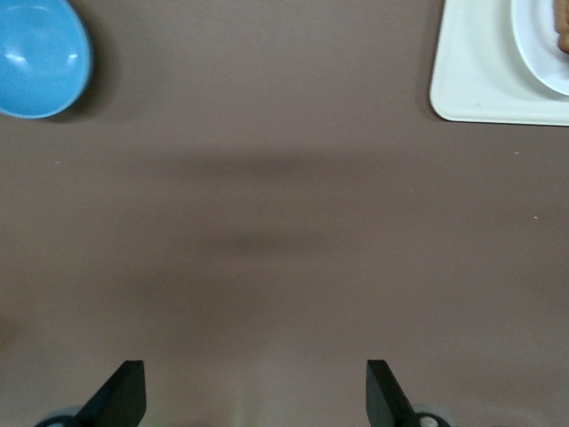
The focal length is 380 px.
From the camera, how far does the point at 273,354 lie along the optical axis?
0.56 metres

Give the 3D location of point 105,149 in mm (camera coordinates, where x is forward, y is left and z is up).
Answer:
(454, 214, 77)

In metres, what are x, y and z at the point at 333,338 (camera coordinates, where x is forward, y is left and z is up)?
(0.562, -0.072, -0.187)

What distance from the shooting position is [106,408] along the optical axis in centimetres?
11.6

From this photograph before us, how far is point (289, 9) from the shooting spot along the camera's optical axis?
0.42 m

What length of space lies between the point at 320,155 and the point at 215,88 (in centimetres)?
14.7

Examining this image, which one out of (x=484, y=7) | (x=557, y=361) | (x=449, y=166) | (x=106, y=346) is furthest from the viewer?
(x=557, y=361)

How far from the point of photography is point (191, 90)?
1.437ft

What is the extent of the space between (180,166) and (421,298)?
380 millimetres

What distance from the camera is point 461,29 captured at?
17.05 inches

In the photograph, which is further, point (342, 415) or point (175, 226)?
point (342, 415)

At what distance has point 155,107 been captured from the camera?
442 mm

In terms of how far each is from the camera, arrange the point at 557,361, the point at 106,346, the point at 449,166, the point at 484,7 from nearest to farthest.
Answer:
the point at 484,7
the point at 449,166
the point at 106,346
the point at 557,361

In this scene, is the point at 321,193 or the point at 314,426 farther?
the point at 314,426

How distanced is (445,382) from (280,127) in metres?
0.48

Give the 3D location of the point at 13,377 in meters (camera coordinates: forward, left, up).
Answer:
(0.554, 0.406, -0.245)

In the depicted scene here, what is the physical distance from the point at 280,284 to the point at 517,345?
0.39 metres

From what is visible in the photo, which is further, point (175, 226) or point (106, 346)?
point (106, 346)

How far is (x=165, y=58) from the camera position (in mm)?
425

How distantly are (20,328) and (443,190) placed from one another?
613 millimetres

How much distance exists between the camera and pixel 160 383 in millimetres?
572

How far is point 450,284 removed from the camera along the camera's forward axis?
0.54 metres

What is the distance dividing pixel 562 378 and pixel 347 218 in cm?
46.8
